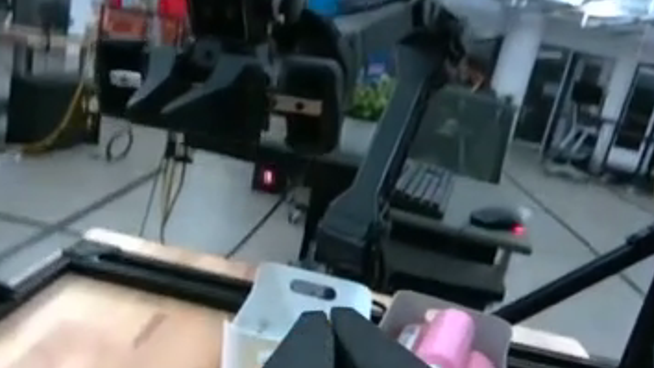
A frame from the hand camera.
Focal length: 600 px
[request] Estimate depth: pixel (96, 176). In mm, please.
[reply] 3806 millimeters.
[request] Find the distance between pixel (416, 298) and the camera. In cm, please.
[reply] 72 centimeters.
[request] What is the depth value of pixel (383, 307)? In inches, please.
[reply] 30 inches.
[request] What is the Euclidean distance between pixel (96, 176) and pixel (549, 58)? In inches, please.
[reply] 132 inches.
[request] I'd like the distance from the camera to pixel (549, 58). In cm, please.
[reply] 466 centimeters.
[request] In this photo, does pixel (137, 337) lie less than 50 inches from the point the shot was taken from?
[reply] Yes.
